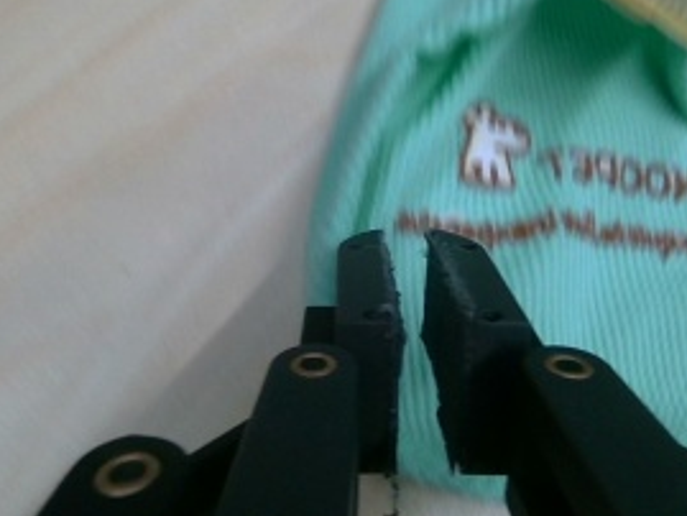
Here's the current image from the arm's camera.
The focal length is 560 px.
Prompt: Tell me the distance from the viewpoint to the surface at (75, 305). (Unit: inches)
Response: 4.9 in

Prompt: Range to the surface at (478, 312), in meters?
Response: 0.075 m

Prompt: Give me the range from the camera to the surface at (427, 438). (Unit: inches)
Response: 3.9 in

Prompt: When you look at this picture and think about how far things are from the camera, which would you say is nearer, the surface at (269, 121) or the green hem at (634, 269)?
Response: The green hem at (634, 269)

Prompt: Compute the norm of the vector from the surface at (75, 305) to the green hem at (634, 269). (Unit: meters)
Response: 0.120 m

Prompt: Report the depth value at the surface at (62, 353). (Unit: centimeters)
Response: 12.1 cm

